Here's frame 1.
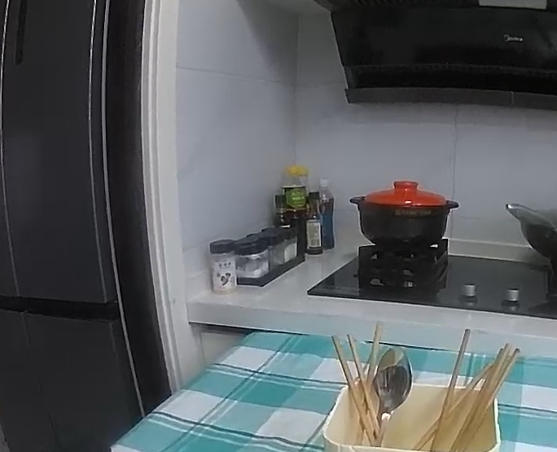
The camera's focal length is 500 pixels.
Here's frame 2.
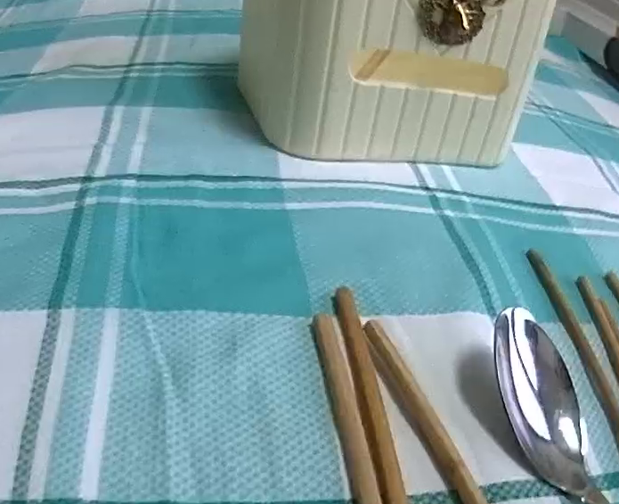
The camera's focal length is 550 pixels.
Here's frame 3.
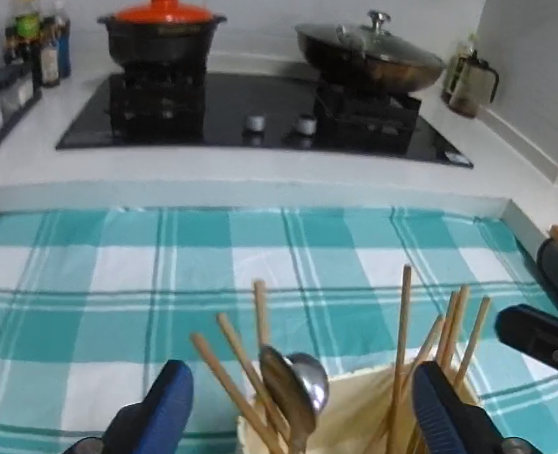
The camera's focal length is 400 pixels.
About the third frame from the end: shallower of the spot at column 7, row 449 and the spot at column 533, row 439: The spot at column 533, row 439
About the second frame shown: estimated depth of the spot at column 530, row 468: 16.3 centimeters
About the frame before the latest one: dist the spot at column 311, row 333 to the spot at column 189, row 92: 21.6 centimeters
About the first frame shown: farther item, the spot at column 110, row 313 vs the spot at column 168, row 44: The spot at column 110, row 313
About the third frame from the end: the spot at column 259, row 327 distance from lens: 98.6 centimeters
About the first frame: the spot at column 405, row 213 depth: 105.6 centimeters
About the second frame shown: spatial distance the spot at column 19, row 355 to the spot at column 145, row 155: 14.1 centimeters
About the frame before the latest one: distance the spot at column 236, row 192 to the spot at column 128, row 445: 14.1 centimeters
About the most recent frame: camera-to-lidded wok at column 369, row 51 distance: 64.0 centimeters
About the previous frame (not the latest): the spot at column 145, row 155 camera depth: 27.7 centimeters
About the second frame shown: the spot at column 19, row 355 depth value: 16.6 centimeters
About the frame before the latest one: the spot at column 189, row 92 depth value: 34.7 centimeters
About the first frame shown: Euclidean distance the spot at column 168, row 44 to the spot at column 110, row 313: 59.0 centimeters
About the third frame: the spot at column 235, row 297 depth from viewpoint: 44.3 centimeters
